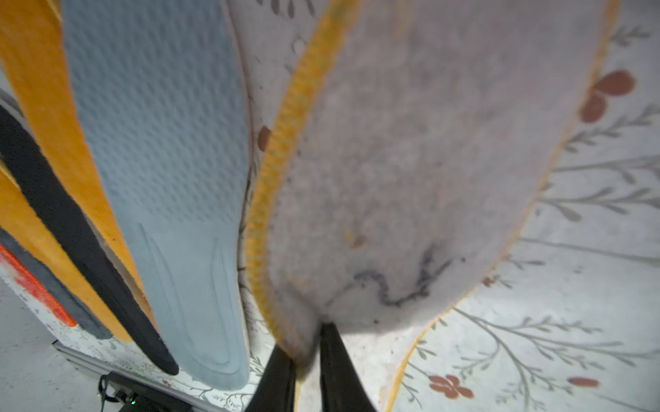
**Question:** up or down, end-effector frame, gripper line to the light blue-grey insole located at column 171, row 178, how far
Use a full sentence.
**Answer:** The TCP, moving up or down in the tool frame to center on the light blue-grey insole located at column 171, row 178, needs to go 5.0 centimeters up.

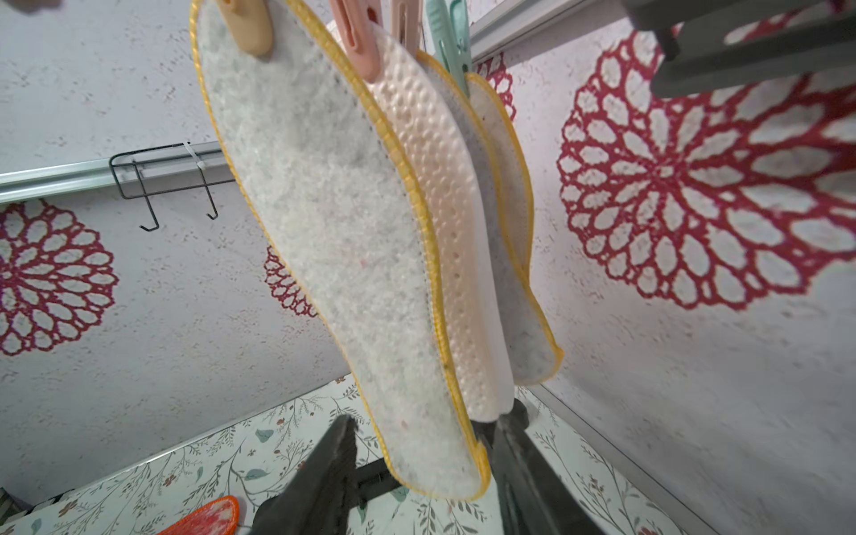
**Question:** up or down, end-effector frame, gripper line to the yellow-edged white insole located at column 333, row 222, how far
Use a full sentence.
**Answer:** The TCP, moving up or down in the tool frame to center on the yellow-edged white insole located at column 333, row 222, needs to go 4.9 centimeters up.

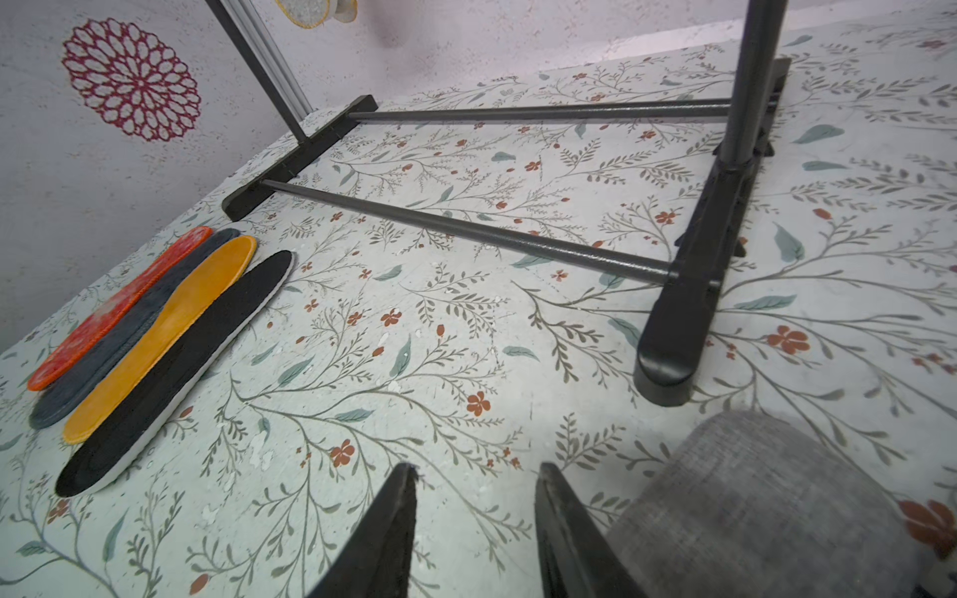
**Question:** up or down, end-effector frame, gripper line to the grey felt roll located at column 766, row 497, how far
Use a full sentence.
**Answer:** The TCP, moving up or down in the tool frame to center on the grey felt roll located at column 766, row 497, needs to go 2.0 centimeters down.

